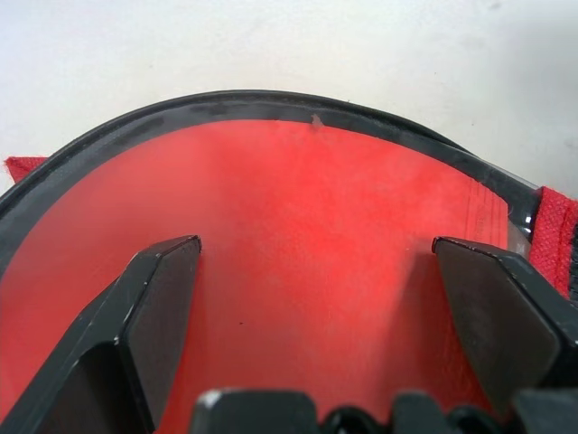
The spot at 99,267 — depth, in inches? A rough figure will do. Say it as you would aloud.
four inches
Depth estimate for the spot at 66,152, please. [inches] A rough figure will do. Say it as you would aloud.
five inches
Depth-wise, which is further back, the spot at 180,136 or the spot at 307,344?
the spot at 180,136
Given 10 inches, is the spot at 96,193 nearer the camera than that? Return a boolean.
true
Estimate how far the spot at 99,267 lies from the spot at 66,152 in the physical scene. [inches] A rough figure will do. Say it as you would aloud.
two inches
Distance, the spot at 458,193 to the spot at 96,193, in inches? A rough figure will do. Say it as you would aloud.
five inches
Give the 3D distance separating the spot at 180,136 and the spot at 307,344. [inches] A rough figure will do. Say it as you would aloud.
three inches
